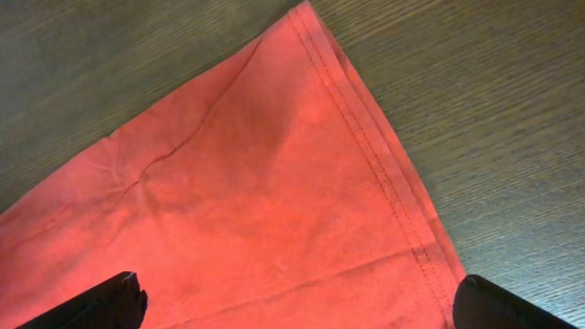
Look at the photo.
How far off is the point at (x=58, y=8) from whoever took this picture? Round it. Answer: 25 centimeters
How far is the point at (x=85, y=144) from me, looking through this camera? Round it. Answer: 24 centimeters
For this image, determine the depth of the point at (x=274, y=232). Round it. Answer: 21 centimeters
